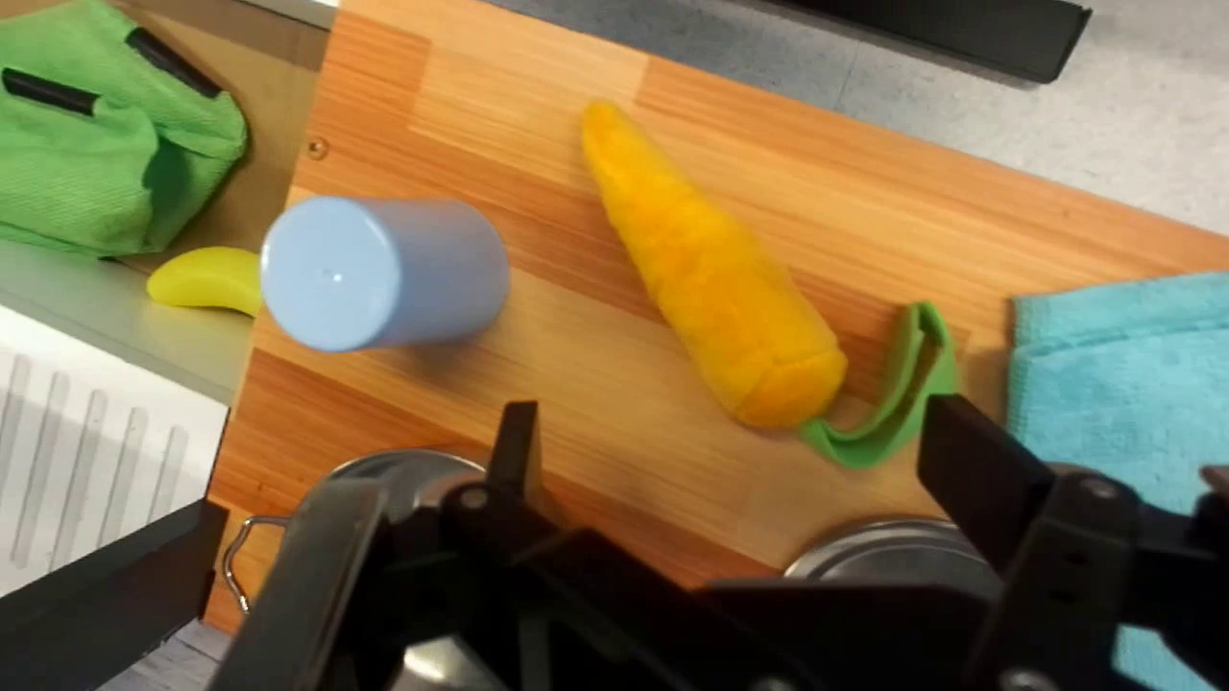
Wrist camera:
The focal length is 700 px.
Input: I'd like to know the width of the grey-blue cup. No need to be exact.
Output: About 0.04 m across.
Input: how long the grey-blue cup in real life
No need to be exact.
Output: I'd guess 0.08 m.
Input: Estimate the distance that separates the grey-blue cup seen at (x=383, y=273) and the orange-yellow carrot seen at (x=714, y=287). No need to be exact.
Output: About 0.09 m, straight-line.
